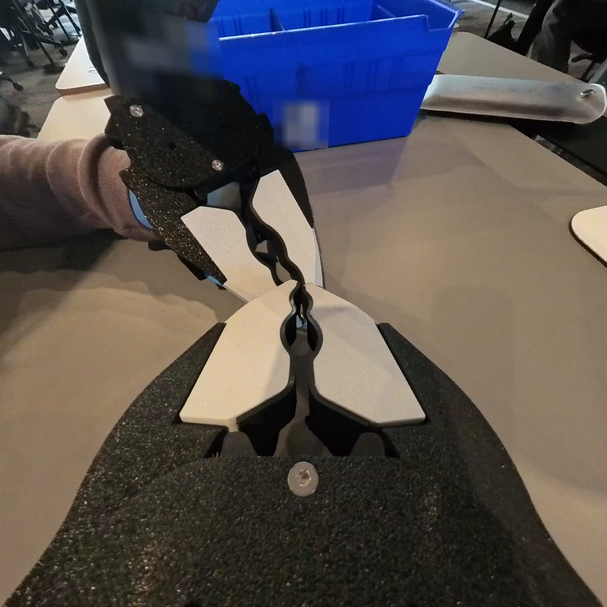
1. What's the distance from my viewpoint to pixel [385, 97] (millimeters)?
264 millimeters
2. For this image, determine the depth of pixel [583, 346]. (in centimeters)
16.6 centimeters
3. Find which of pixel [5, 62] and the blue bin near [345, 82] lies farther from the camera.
pixel [5, 62]
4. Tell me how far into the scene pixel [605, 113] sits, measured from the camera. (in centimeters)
32.0 centimeters
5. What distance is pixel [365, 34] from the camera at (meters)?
0.215 meters
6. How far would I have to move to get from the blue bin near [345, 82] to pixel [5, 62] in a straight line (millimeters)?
4869 millimeters
